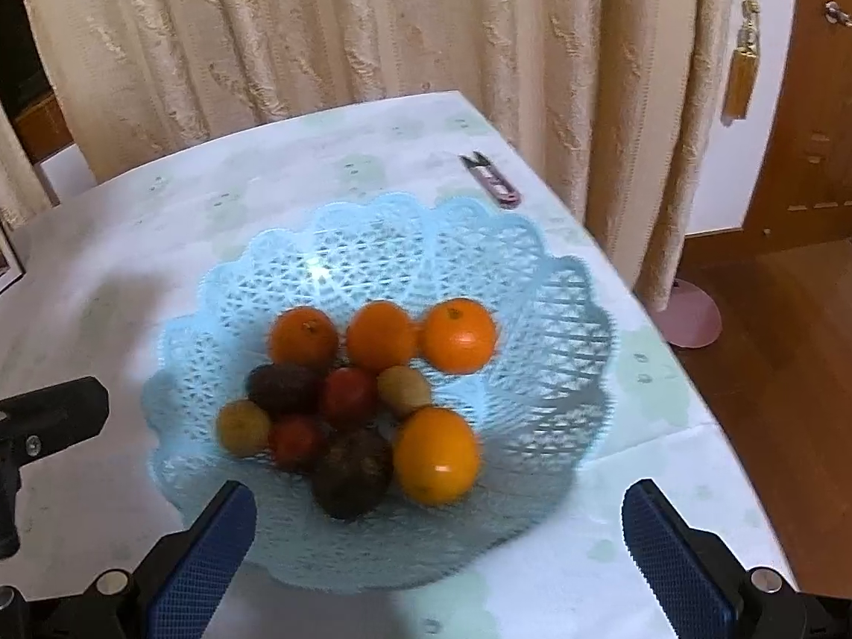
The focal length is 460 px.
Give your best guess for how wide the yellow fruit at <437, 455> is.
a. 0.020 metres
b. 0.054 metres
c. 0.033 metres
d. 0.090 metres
c
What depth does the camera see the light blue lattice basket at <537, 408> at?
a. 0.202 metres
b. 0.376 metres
a
